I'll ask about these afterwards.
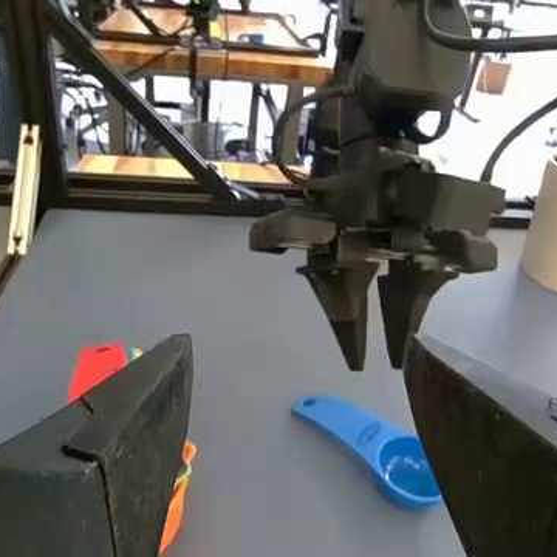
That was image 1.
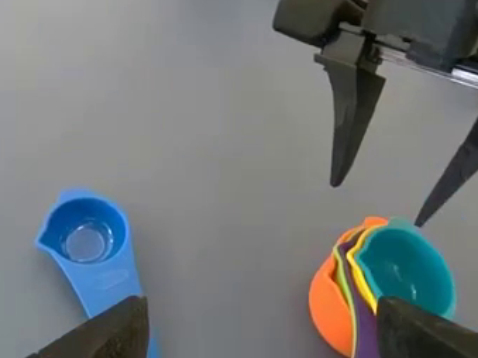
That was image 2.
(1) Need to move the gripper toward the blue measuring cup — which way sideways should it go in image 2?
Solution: left
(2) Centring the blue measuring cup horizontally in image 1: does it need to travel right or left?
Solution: left
